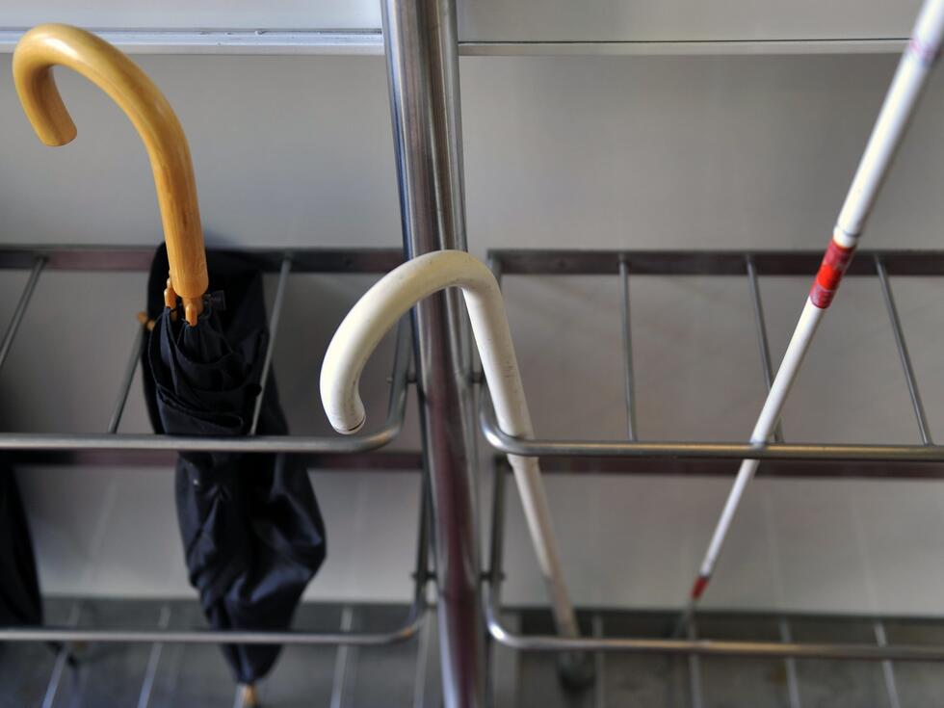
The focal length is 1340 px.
Which is at less depth: the wooden umbrella handle at (143, 119) or the spot at (192, 19)? Answer in a sentence.
Between the wooden umbrella handle at (143, 119) and the spot at (192, 19), the one closer to the camera is the wooden umbrella handle at (143, 119).
Camera distance of the spot at (667, 93) in m? Roughly is fine. Answer in a sentence.
The distance between the lens and the spot at (667, 93) is 1.3 metres.
Using depth, how far is the wooden umbrella handle at (143, 119) from the spot at (124, 24) in m? Roughly is fine. Answer in a sentence.
Measured in 3D, the distance from the wooden umbrella handle at (143, 119) to the spot at (124, 24) is 0.2 metres.
Can you tell how far the spot at (734, 129) is from the camera in m? Roughly is fine. Answer in a sentence.
Relative to the camera, the spot at (734, 129) sits at a depth of 1.3 metres.
Give the depth of the spot at (124, 24) relative to the camera. Report lengths in m. Roughly is fine. Answer in a sentence.
The camera sees the spot at (124, 24) at a depth of 1.2 metres.
